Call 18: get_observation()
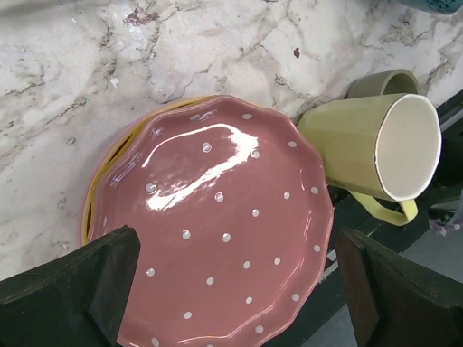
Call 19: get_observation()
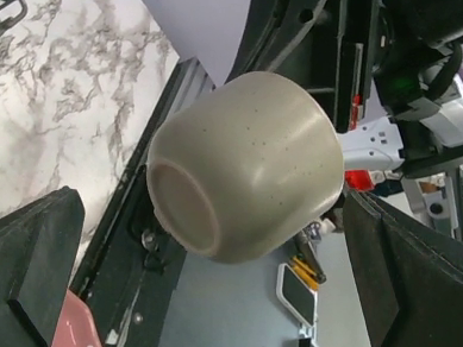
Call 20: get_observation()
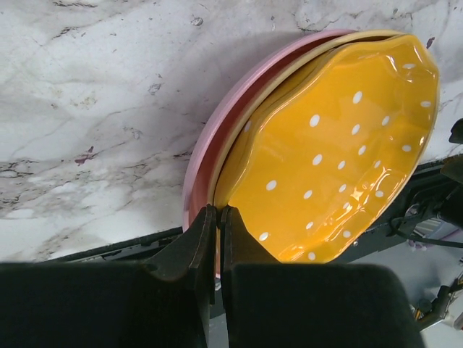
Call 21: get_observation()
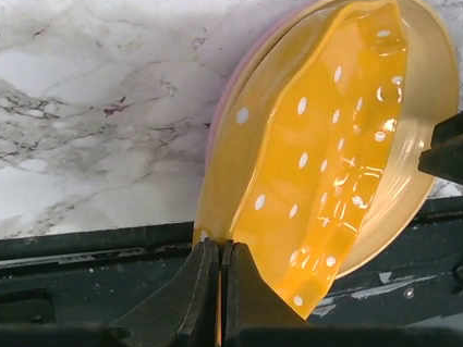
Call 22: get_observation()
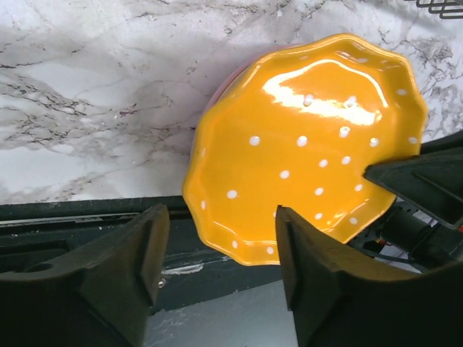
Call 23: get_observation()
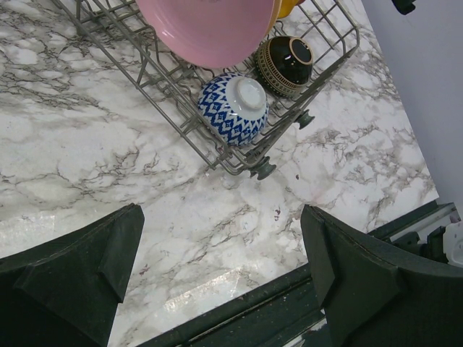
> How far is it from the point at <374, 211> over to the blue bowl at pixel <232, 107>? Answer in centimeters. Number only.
38.2
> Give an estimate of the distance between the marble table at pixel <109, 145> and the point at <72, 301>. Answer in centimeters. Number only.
30.0
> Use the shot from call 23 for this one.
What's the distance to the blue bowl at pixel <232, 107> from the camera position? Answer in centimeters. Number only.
39.2
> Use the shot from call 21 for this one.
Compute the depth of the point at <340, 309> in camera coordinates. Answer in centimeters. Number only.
38.4
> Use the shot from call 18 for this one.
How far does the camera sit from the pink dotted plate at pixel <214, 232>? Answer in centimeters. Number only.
26.2
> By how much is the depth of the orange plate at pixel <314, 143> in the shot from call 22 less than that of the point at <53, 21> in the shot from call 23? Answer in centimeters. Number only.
13.6
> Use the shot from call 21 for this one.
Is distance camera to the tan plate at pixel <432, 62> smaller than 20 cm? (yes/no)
no
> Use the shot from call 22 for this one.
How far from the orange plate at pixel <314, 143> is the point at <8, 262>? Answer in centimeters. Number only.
25.0
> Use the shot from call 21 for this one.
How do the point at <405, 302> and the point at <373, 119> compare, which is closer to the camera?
point at <373, 119>
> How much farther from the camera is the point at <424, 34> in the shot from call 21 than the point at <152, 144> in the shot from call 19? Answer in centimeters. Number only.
10.9
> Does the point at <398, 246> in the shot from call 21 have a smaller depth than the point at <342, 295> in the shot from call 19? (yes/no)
yes
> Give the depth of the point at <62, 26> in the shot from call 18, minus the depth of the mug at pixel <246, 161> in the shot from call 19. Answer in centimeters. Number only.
9.7
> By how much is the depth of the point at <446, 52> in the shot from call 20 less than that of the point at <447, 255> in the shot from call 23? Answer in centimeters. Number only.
17.4
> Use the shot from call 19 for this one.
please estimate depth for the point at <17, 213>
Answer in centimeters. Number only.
11.8
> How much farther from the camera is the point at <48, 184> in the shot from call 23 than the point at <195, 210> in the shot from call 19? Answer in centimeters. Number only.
15.3
